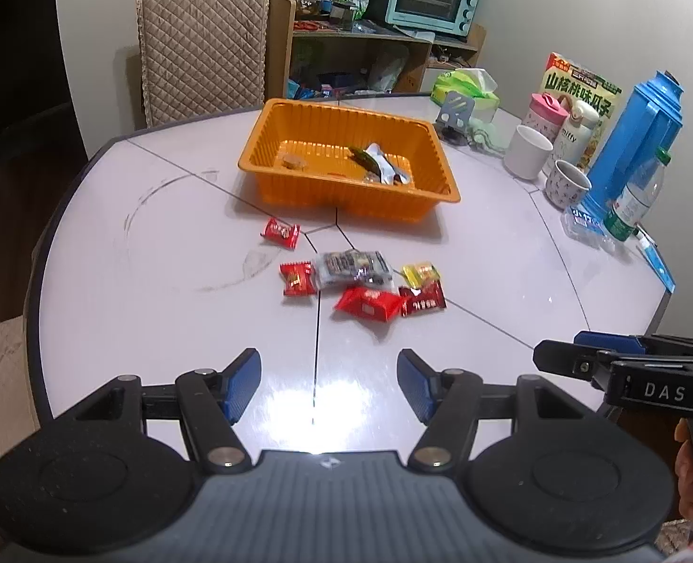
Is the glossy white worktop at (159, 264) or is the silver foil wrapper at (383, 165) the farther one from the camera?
The silver foil wrapper.
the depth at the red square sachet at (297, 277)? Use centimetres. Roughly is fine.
About 36 centimetres.
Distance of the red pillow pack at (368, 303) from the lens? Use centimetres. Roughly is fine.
About 35 centimetres.
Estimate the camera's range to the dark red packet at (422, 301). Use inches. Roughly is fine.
About 15 inches.
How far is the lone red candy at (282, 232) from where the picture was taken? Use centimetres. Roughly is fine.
About 40 centimetres.
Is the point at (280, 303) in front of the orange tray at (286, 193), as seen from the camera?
Yes.
